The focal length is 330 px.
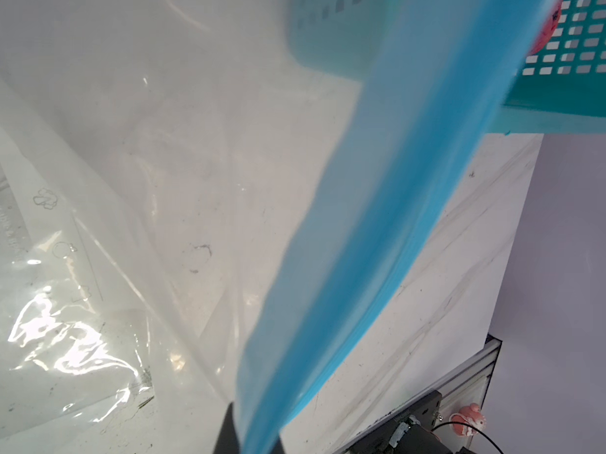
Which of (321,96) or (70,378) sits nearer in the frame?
(70,378)

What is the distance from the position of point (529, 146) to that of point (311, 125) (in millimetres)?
421

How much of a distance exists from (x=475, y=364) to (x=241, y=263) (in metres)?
0.58

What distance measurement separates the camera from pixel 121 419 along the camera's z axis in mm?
207

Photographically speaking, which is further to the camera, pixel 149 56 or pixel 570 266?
pixel 570 266

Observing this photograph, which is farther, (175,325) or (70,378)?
(175,325)

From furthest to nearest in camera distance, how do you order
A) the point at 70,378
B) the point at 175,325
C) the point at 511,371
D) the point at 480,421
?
the point at 511,371 → the point at 480,421 → the point at 175,325 → the point at 70,378

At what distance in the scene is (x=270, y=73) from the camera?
21.7 cm

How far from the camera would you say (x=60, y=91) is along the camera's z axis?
143 mm

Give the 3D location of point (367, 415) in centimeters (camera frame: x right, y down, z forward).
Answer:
(7.8, 22.4, 43.4)

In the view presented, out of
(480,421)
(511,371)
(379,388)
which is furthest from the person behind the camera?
(511,371)

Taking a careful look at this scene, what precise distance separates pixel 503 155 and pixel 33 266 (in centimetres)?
52.9

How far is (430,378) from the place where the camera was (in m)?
0.53

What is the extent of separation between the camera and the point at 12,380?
15.7 cm

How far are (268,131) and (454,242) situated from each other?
32.3cm

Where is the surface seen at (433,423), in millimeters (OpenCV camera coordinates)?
(204, 296, 567)

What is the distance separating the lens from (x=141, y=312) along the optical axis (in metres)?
0.20

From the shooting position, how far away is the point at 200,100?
190mm

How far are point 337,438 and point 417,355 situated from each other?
0.15 meters

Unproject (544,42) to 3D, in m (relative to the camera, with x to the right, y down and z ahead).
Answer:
(0.228, -0.167, 0.365)

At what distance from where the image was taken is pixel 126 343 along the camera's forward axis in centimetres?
19.6

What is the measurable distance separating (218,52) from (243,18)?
25 mm

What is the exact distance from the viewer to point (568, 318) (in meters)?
0.63
